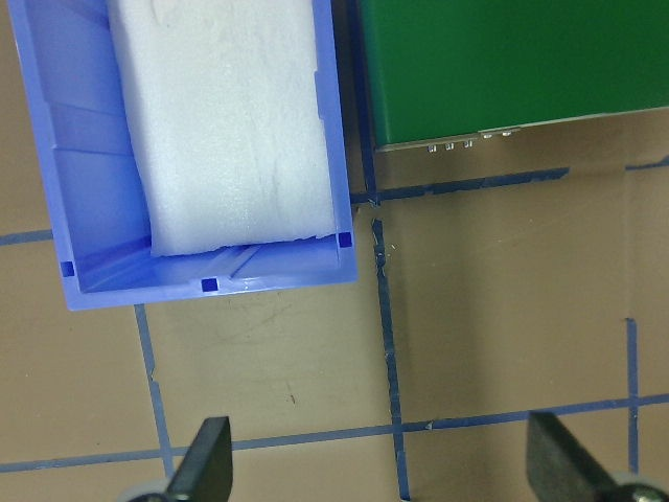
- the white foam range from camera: 40 cm
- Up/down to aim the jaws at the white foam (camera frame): Up
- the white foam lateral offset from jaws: 11 cm to the left
